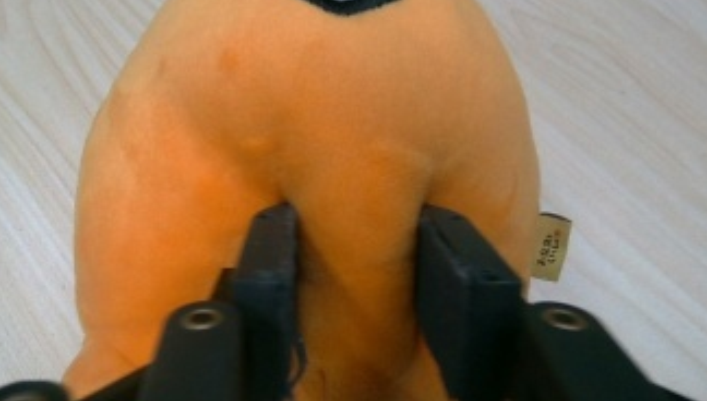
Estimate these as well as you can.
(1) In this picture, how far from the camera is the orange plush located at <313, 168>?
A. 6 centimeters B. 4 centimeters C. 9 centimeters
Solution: C
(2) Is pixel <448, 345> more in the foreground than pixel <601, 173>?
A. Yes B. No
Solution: A
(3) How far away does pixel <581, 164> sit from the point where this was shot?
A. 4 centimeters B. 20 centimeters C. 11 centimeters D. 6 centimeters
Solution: B
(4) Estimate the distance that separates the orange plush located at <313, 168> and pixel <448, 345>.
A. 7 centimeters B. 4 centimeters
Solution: B
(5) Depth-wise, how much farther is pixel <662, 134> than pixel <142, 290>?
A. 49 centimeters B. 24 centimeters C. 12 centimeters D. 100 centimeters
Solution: C
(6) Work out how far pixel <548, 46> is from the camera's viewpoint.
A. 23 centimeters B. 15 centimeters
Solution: A
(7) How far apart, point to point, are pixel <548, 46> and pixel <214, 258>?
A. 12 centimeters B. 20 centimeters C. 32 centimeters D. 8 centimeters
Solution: B
